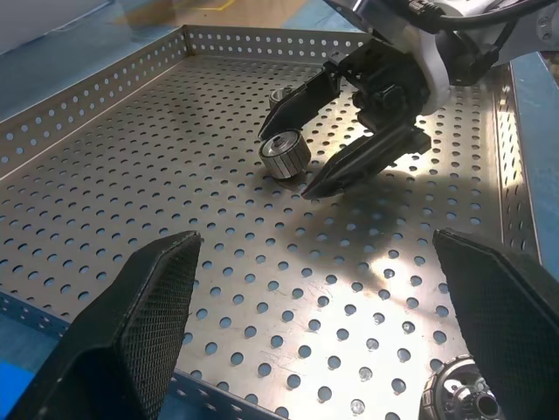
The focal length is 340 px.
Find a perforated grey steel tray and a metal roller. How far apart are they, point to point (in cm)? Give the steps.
Perforated grey steel tray: pixel (323, 318), depth ≈ 17.4 cm
Metal roller: pixel (284, 153), depth ≈ 24.8 cm
Difference in the image plane ≈ 9.9 cm
Depth difference = 24.8 - 17.4 = 7.4 cm
Total distance = √(difference in the image plane² + depth difference²) = √(9.9² + 7.4²) = 12.4 cm
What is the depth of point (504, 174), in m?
0.235
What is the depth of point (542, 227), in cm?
19.9
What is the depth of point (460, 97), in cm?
33.1
